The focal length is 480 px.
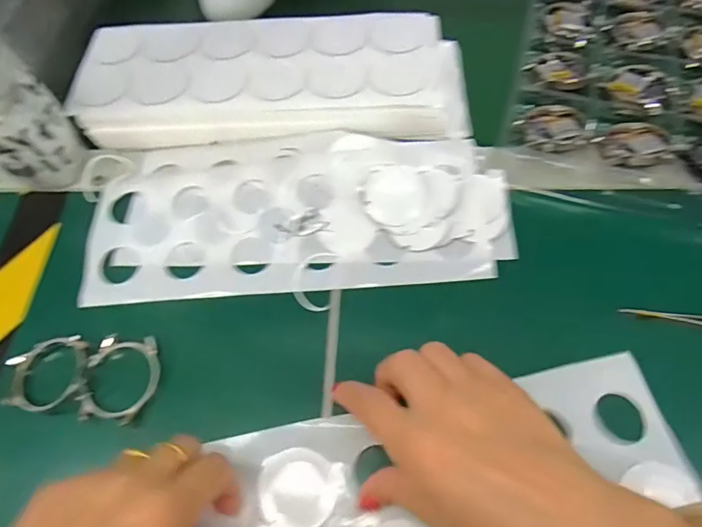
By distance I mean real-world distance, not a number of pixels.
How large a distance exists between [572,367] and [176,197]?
29.3 cm

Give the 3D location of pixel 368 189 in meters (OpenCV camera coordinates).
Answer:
(0.013, -0.052, 0.340)

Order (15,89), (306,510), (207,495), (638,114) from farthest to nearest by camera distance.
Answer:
(638,114), (15,89), (306,510), (207,495)

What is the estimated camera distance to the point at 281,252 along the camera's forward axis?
32.9cm

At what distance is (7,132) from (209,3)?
0.217 metres

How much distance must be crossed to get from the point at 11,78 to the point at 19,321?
0.517ft

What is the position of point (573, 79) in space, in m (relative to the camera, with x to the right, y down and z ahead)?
(0.178, -0.147, 0.384)

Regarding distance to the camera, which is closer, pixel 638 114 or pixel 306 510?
pixel 306 510

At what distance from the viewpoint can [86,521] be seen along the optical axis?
0.186m

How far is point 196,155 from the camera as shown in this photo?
37.8 cm

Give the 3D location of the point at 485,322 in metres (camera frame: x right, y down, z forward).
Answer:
(0.101, 0.044, 0.357)

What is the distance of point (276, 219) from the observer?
34.1 cm

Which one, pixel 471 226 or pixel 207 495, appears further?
pixel 471 226

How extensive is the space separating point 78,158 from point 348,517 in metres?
0.325

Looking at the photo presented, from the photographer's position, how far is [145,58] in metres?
0.381

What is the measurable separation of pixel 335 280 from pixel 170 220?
0.428 ft

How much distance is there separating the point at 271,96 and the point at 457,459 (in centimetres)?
29.0

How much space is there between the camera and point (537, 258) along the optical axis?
0.355 metres

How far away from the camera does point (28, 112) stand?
32.5cm

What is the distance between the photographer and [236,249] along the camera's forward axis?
1.097 ft

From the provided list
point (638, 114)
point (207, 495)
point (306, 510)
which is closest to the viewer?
point (207, 495)

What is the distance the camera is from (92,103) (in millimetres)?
375

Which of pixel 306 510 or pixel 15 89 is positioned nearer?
pixel 306 510
